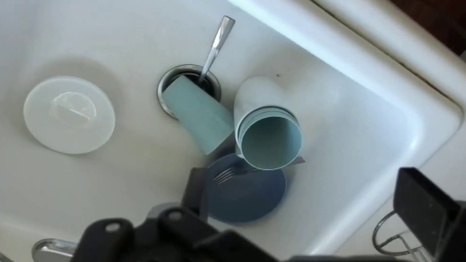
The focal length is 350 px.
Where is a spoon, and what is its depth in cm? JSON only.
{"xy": [218, 44], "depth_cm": 58.1}
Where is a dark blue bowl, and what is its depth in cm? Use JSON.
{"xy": [248, 196], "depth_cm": 72.8}
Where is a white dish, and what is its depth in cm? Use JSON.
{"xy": [69, 114], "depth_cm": 59.4}
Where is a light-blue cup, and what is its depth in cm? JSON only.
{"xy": [198, 114], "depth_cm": 58.3}
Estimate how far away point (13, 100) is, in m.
0.554
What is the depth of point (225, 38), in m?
0.577
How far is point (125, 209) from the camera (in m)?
0.614
